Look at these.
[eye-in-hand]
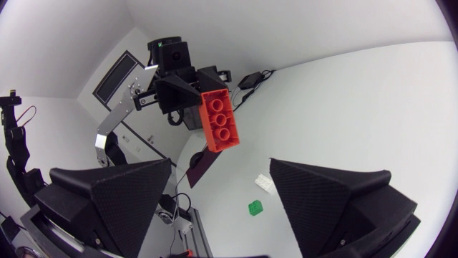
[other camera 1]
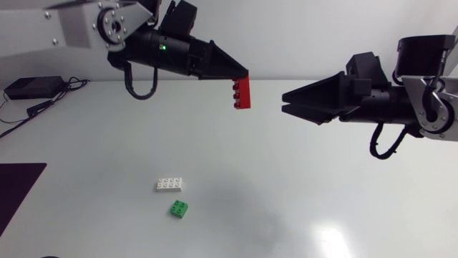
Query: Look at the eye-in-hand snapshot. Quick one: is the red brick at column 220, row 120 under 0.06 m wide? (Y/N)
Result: Y.
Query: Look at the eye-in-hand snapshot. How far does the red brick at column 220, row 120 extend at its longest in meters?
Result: 0.065
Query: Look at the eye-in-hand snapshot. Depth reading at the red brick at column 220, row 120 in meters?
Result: 0.182
